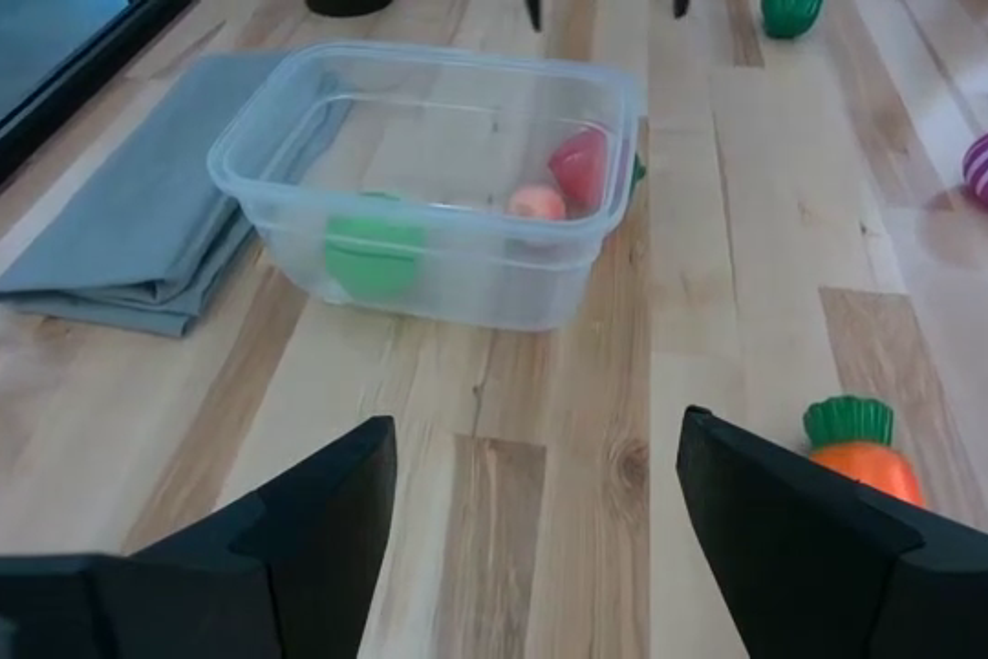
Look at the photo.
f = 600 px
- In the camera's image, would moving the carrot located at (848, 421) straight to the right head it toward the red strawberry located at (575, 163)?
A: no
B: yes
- A
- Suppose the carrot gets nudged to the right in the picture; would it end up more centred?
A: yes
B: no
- B
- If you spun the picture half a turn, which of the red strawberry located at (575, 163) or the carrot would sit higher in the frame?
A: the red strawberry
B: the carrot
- B
